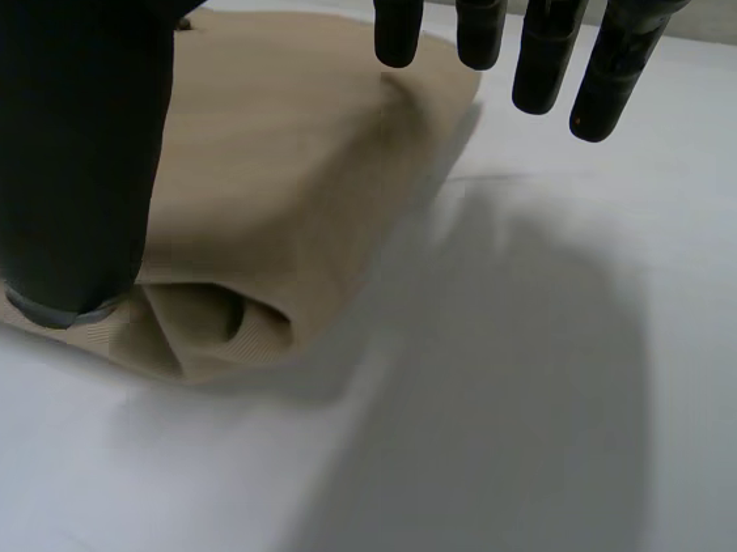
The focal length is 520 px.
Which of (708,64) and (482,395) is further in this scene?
(708,64)

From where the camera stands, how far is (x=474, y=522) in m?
0.11

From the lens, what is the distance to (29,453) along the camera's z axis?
0.380 ft

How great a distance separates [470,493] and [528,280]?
0.268 ft

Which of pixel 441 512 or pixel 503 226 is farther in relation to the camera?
pixel 503 226

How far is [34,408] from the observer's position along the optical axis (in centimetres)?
12.5

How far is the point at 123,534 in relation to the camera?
0.10m

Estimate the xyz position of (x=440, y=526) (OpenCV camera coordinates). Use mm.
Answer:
(15, 51, 107)

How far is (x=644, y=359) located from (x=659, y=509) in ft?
0.15

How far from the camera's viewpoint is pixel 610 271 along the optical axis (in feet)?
0.59

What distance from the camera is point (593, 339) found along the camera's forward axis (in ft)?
0.50

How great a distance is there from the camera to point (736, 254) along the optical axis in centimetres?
19.1

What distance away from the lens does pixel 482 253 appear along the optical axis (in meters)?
0.18

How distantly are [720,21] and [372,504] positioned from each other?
677mm

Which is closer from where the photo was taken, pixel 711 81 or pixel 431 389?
pixel 431 389

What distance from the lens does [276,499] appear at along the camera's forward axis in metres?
0.11

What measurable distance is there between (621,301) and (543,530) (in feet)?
0.29

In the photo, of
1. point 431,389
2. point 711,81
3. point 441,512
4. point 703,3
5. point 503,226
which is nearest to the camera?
point 441,512

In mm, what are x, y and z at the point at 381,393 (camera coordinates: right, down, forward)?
(3, 30, 133)

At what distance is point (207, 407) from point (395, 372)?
0.05 m

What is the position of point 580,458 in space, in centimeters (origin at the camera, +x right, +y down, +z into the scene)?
(4.9, 4.2, 12.0)

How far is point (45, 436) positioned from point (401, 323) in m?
0.09

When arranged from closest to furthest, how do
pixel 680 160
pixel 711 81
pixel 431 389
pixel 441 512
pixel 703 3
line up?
pixel 441 512 < pixel 431 389 < pixel 680 160 < pixel 711 81 < pixel 703 3
